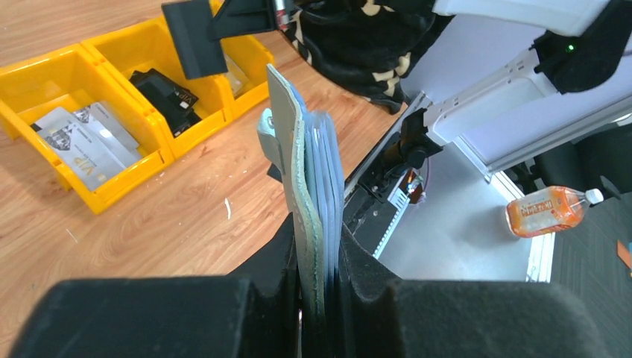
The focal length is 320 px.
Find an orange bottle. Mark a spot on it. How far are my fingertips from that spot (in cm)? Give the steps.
Where the fingertips would meet: pixel (320, 222), depth ≈ 14.9 cm
Orange bottle: pixel (549, 212), depth ≈ 75.8 cm
Forward = object depth - fingertip depth = 75.8 - 14.9 = 60.9 cm
Right of the fingertips ≈ 54.3 cm
Down from the fingertips ≈ 5.3 cm
Straight-line distance = √(forward² + right² + down²) = √(60.9² + 54.3² + 5.3²) = 81.8 cm
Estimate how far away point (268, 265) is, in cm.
8.9
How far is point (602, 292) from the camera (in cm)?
266.3
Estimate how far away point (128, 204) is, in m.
0.43
